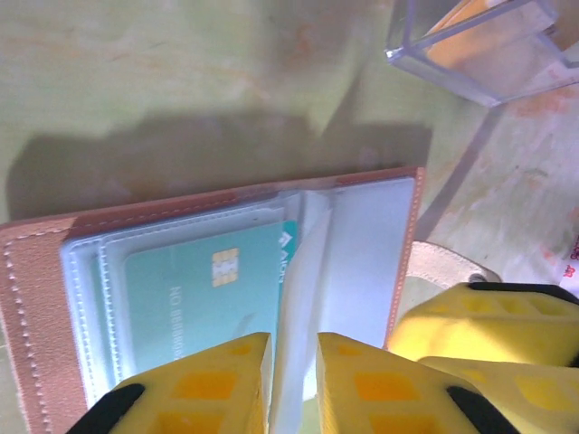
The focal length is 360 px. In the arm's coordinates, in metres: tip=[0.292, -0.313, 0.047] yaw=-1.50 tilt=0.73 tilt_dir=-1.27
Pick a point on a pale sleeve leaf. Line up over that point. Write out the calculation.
Pale sleeve leaf: at (303, 262)
Where the gripper would land: (245, 291)
Error right in the picture ≈ 0.026 m
Error up in the picture ≈ 0.000 m
Picture right, in the arm's axes = (cos(yaw), sin(yaw)) = (cos(-1.50), sin(-1.50)) = (0.071, -0.997)
Picture up, in the arm's axes = (-sin(yaw), cos(yaw)) = (0.997, 0.071)
Move = error right × picture right + error up × picture up = 0.026 × (0.071, -0.997) + 0.000 × (0.997, 0.071) = (0.002, -0.026) m
Goal = tip + move = (0.292, -0.313) + (0.002, -0.026) = (0.294, -0.339) m
Distance to move = √(0.002² + (-0.026)²) = 0.026 m
Lined up to begin with (within 0.02 m)? 0.026 ≥ 0.02, so no
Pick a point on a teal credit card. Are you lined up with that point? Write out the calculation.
Teal credit card: at (199, 298)
Where the gripper would land: (245, 291)
Error right in the picture ≈ -0.016 m
Error up in the picture ≈ 0.004 m
Picture right, in the arm's axes = (cos(yaw), sin(yaw)) = (cos(-1.50), sin(-1.50)) = (0.071, -0.997)
Picture up, in the arm's axes = (-sin(yaw), cos(yaw)) = (0.997, 0.071)
Move = error right × picture right + error up × picture up = -0.016 × (0.071, -0.997) + 0.004 × (0.997, 0.071) = (0.003, 0.016) m
Goal = tip + move = (0.292, -0.313) + (0.003, 0.016) = (0.295, -0.297) m
Distance to move = √(0.003² + 0.016²) = 0.016 m
Lined up (within 0.02 m)? 0.016 < 0.02, so yes
